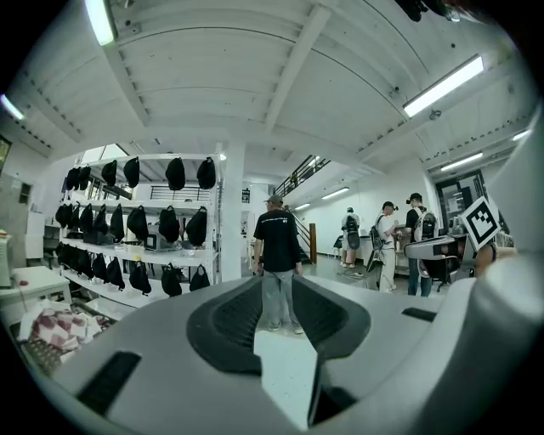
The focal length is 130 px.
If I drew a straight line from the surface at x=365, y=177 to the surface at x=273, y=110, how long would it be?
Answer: My estimate is 332.9 centimetres.
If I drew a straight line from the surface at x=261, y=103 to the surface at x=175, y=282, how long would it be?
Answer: My estimate is 209.4 centimetres.
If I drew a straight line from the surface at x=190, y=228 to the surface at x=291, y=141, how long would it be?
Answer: My estimate is 181.7 centimetres.
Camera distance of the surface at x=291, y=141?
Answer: About 181.6 centimetres from the camera.
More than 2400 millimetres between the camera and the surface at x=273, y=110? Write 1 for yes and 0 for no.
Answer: 0
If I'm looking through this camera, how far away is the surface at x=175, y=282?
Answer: 69.6 centimetres or so.
